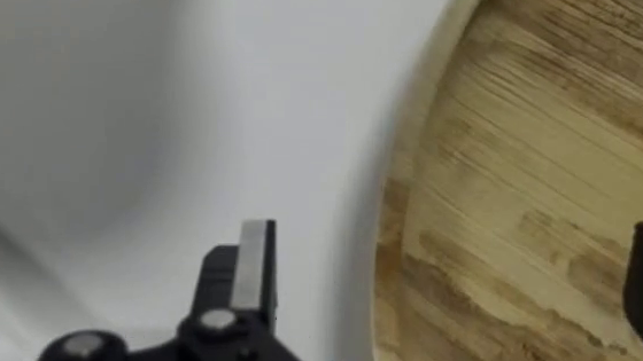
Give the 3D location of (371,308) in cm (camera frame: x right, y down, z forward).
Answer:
(1.4, 3.6, 22.4)

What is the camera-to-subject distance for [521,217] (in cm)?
22.3

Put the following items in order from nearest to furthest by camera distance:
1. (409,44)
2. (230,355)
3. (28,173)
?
(230,355)
(28,173)
(409,44)

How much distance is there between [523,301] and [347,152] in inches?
2.56

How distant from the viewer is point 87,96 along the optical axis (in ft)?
0.640

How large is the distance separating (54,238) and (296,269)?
0.211 feet

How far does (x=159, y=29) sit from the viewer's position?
19.7cm

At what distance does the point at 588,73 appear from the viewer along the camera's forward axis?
8.90 inches

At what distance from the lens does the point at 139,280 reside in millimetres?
206

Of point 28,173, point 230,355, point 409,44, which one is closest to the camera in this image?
point 230,355

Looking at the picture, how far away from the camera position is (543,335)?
0.735ft

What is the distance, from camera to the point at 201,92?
202 mm

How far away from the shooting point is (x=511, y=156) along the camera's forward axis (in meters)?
0.222

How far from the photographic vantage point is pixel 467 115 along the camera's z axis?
22.0cm

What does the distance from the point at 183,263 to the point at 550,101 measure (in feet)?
0.368

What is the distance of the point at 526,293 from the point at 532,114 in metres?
0.051

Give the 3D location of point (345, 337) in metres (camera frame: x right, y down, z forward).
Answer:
(0.007, 0.044, 0.223)

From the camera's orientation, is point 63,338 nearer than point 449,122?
Yes

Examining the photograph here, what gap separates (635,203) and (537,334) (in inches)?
1.91

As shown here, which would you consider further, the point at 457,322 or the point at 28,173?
the point at 457,322

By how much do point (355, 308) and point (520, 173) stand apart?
2.37 inches

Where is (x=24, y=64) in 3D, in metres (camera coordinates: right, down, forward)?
(-0.073, -0.029, 0.190)

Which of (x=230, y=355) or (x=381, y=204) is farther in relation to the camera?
(x=381, y=204)
